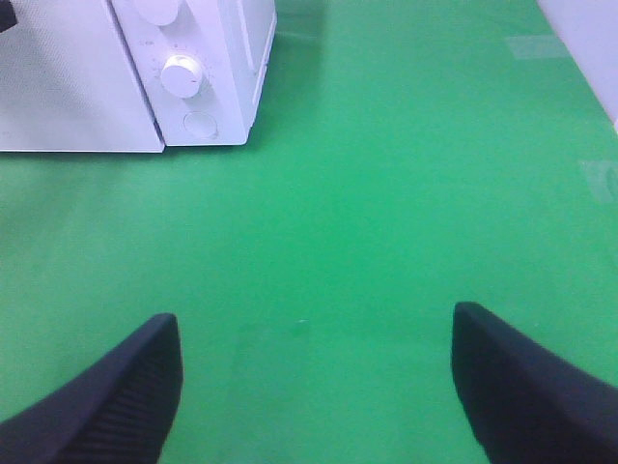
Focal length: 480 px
The z-distance from the camera to point x=281, y=437 is thirteen inches.
The distance from point x=367, y=261 to point x=17, y=164 is sixteen inches.
The depth of point x=562, y=43 is twenty-five inches.
Point x=544, y=247 has a depth from the camera of seventeen inches.
